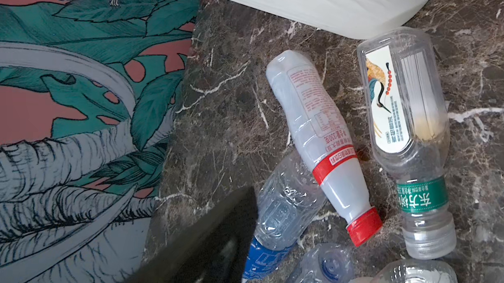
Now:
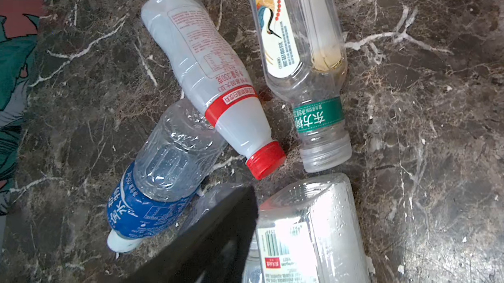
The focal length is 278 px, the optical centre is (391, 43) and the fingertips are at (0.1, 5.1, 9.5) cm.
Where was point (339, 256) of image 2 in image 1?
out of view
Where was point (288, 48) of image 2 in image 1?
[397, 124]
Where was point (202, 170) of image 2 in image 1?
[304, 222]
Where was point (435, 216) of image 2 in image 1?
out of view
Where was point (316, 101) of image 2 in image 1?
[422, 181]
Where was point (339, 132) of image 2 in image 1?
[445, 217]
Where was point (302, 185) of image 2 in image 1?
[403, 267]
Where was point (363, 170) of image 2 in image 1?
[468, 262]
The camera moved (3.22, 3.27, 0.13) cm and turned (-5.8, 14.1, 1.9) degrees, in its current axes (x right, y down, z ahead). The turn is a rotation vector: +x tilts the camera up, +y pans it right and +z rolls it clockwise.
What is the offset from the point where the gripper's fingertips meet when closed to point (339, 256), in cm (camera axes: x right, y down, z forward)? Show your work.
In image 1: out of view, so can't triangulate
Depth ≈ 18.9 cm
Right of the camera ≈ -3.5 cm
Down from the camera ≈ 13.6 cm
From the fingertips = (right, down, depth) - fingertips = (-3.5, 13.6, 18.9) - (0.1, 5.1, 9.5) = (-3.6, 8.5, 9.4) cm
Would the fingertips close on that exact spot? no
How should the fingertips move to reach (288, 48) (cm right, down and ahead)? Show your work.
In image 1: (397, 124)
Lens distortion: small, but non-square pixels can throw off triangulation
Depth ≈ 21.0 cm
Right of the camera = (x - centre x) * depth / focal length = (288 - 391) * 21.0 / 278 = -7.8 cm
Down from the camera = (y - centre y) * depth / focal length = (48 - 43) * 21.0 / 278 = 0.4 cm
From the fingertips = (right, down, depth) - fingertips = (-7.8, 0.4, 21.0) - (0.1, 5.1, 9.5) = (-7.9, -4.7, 11.5) cm
Would the fingertips close on that exact spot? no
